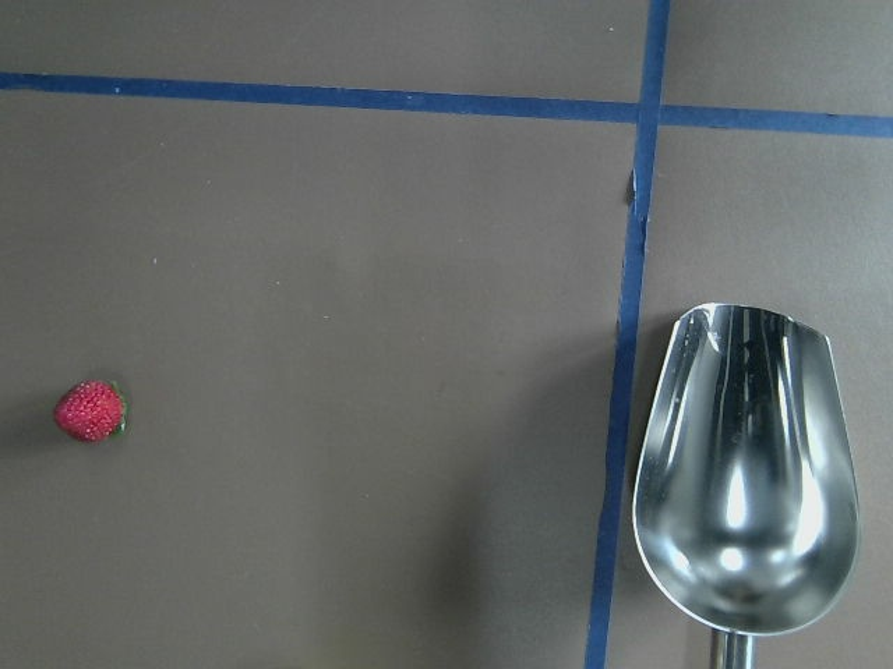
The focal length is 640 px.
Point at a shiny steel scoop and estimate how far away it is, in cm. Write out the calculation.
Pixel: (740, 488)
Endpoints: (635, 485), (856, 485)
Size in pixels = 856 − 635 = 221 px
Actual size ≈ 9.9 cm
Depth = focal length × actual size ÷ size in pixels = 640 × 9.9 ÷ 221 = 28.7 cm
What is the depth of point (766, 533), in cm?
29.9
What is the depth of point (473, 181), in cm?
33.7
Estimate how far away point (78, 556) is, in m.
0.365
